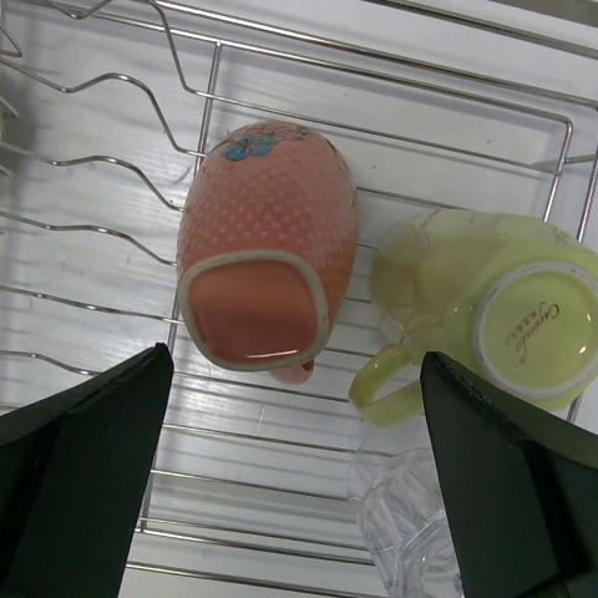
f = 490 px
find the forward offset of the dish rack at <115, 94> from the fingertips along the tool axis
18.1 cm.
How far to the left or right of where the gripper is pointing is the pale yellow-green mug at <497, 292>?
Right by 6.5 cm.
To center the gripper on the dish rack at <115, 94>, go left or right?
Left.
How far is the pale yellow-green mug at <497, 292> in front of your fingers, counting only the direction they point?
2.3 cm.
